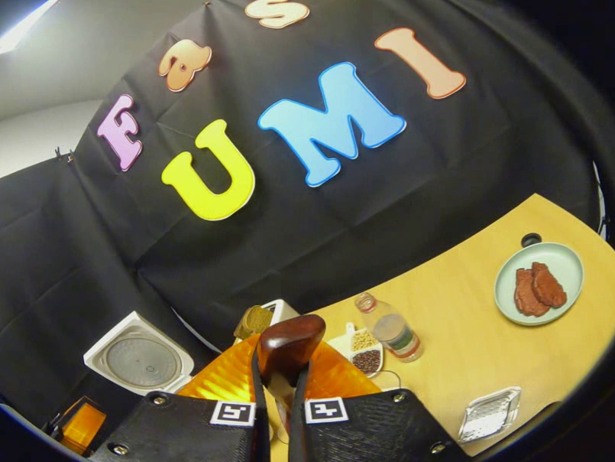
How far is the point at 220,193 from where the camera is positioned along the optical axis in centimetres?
77.6

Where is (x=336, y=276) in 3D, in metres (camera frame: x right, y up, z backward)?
(0.098, -0.170, -0.803)

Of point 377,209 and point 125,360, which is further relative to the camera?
point 377,209

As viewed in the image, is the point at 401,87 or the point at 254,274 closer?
the point at 401,87

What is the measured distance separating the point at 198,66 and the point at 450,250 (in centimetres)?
104.6

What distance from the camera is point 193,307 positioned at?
911mm

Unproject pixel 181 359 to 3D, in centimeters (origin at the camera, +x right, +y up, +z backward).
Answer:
(-30.0, -36.6, -47.4)

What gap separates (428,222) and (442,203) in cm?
7.9

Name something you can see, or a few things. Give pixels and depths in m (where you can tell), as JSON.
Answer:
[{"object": "wooden table", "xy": [474, 333]}, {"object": "chopstick holder", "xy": [263, 318], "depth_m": 0.544}, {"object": "small bottle", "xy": [390, 330], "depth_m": 0.341}, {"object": "small shiny tray", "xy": [489, 414]}]

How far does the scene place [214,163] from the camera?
745 millimetres

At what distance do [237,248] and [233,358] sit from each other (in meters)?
0.761

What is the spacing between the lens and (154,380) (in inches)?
16.90

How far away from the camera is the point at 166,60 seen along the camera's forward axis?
0.622m

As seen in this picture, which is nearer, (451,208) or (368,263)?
(451,208)

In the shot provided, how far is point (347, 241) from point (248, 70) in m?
0.699

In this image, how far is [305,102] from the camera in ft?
2.084

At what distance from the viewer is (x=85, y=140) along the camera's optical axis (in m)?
0.700

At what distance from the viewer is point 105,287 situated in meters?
0.796
